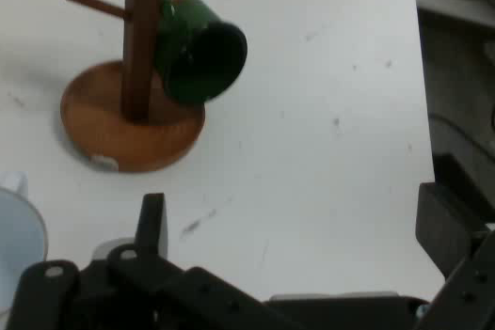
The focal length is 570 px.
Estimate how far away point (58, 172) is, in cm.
54.6
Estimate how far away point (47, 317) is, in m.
0.11
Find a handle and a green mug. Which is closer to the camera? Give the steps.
Handle: at (12, 180), depth ~ 44.9 cm
Green mug: at (200, 52), depth ~ 56.8 cm
Compare the depths: 44.9 < 56.8
Closer to the camera: handle
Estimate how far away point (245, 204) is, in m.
0.55
